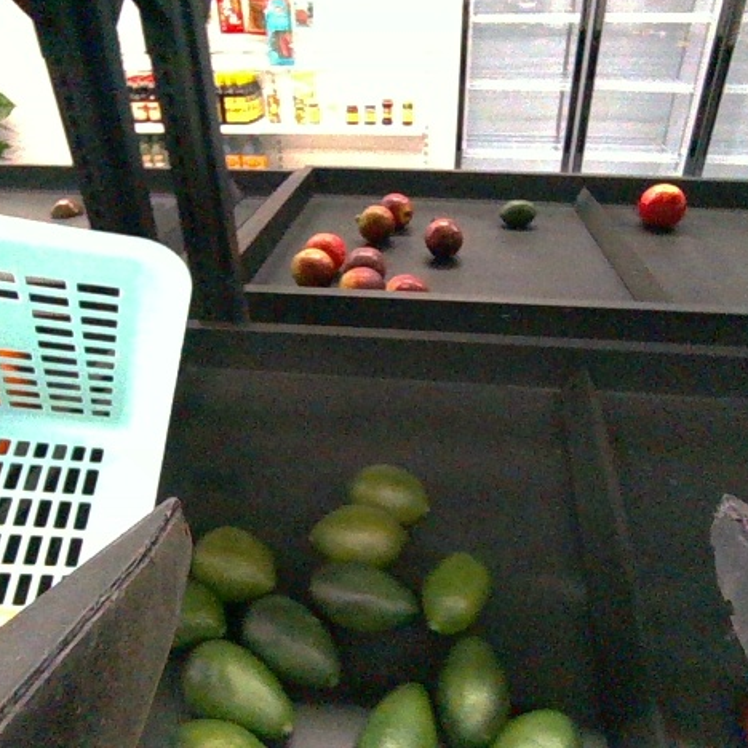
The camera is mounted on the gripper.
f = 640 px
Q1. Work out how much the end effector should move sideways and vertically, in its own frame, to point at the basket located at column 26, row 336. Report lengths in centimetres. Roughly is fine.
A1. Left: 25 centimetres, down: 13 centimetres.

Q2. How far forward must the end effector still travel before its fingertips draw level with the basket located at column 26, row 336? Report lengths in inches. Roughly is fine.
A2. Roughly 12 inches.

